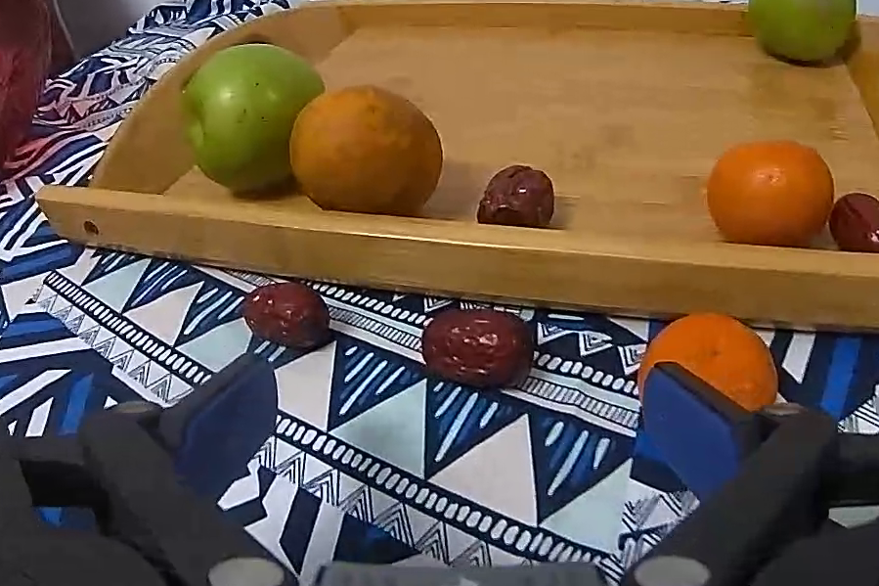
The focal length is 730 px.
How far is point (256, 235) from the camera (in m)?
0.236
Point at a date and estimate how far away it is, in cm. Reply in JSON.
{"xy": [517, 195], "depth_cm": 23.0}
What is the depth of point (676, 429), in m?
0.109
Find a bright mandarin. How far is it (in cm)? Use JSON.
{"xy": [769, 195], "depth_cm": 20.2}
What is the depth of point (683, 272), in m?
0.196
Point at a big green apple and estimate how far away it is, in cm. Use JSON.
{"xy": [246, 113], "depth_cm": 25.4}
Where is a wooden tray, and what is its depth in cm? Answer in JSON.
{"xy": [568, 254], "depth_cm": 20.4}
